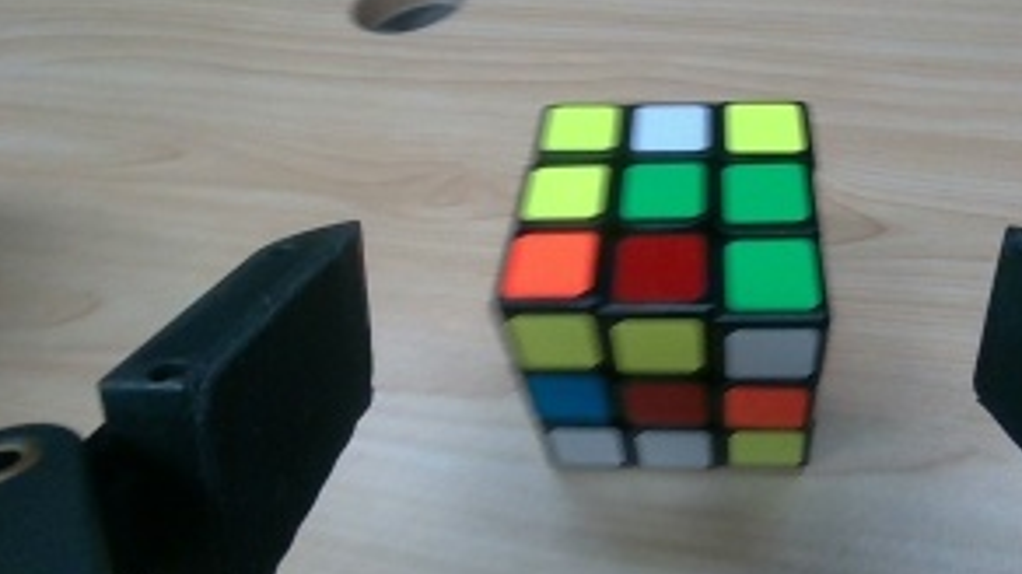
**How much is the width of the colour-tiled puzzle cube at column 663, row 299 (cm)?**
5.4

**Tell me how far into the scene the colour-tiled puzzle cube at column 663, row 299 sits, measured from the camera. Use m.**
0.126

